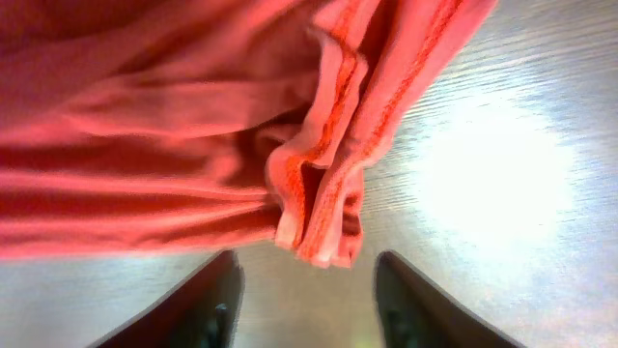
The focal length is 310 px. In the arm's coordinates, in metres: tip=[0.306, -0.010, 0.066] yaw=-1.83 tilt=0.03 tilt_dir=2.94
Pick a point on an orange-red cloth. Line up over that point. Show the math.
Orange-red cloth: at (200, 112)
Where the gripper would land: (306, 186)
Gap right in the image ~ -0.049 m
Gap up in the image ~ 0.035 m
Image right, in the arm's axes = (cos(yaw), sin(yaw)) = (cos(-1.83), sin(-1.83)) = (-0.256, -0.967)
Image up, in the arm's axes = (-sin(yaw), cos(yaw)) = (0.967, -0.256)
Move = gap right * image right + gap up * image up = -0.049 * (-0.256, -0.967) + 0.035 * (0.967, -0.256) = (0.046, 0.038) m
Goal = tip + move = (0.306, -0.010) + (0.046, 0.038) = (0.352, 0.028) m
Distance to move = sqrt(0.046**2 + 0.038**2) = 0.060 m
Lined up to begin with (within 0.02 m)? 0.060 >= 0.02, so no
